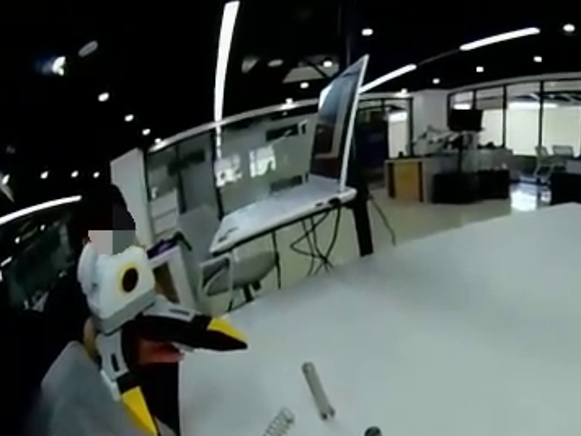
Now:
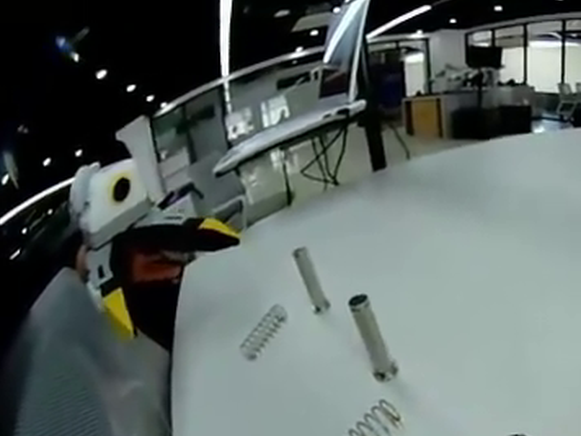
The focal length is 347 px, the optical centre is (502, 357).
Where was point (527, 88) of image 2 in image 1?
[506, 152]
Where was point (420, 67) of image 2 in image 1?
[403, 127]
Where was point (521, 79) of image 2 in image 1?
[500, 141]
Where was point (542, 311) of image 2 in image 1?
[526, 424]
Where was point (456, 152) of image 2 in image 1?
[441, 237]
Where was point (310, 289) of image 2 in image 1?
[317, 398]
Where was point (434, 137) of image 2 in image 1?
[415, 201]
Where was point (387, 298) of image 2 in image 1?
[387, 408]
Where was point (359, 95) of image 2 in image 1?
[349, 181]
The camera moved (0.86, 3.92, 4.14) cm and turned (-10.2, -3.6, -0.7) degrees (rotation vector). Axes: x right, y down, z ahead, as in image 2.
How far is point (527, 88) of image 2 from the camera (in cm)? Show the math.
Same point in image 1: (506, 152)
Lens distortion: too large to triangulate
Depth ≈ 399.5 cm
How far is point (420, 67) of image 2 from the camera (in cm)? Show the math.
Same point in image 1: (403, 127)
Lens distortion: too large to triangulate
Depth ≈ 387.8 cm
